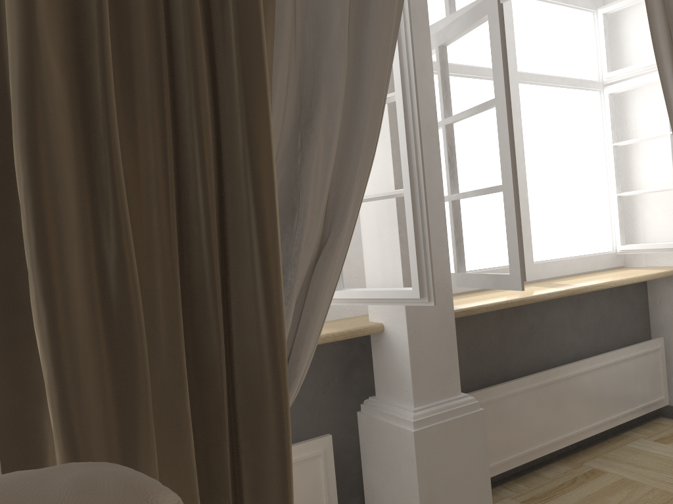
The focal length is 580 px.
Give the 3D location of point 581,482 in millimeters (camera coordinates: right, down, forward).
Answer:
(1009, 952, 2403)

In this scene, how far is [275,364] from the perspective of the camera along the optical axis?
103cm

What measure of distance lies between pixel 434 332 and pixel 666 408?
199cm

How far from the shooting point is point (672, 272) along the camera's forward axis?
2826 millimetres

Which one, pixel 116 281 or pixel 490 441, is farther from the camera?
pixel 490 441

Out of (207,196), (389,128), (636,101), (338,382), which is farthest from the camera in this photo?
(636,101)

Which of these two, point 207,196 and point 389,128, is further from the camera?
point 389,128

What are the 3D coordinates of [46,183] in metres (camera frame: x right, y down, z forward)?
(-0.41, -0.10, 0.82)

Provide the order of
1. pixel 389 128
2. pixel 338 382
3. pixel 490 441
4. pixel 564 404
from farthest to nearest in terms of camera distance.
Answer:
pixel 564 404 > pixel 490 441 > pixel 338 382 > pixel 389 128

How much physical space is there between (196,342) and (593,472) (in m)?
2.12

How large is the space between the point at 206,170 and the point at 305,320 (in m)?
0.37

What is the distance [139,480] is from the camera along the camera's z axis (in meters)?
0.51

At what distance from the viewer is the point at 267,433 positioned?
3.39 feet

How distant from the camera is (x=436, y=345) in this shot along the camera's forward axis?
186 centimetres

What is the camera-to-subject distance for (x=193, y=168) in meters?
1.03

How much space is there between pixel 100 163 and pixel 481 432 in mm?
1468

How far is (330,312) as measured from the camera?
6.81 feet

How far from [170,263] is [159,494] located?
57 cm

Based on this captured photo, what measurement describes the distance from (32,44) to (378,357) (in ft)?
4.63

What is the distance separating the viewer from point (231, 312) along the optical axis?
1068mm

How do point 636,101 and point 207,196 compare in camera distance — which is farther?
point 636,101

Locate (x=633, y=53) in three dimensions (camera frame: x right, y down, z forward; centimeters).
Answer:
(158, -106, 310)

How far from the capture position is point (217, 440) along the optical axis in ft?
3.46
